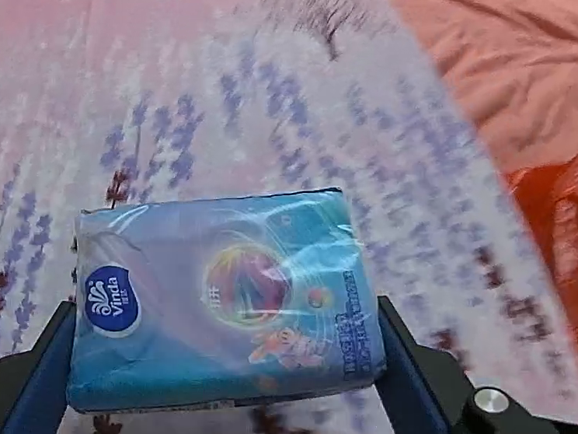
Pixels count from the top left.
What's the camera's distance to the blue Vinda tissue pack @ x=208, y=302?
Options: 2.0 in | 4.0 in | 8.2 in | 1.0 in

4.0 in

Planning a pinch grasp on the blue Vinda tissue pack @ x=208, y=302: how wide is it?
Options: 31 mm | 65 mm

65 mm

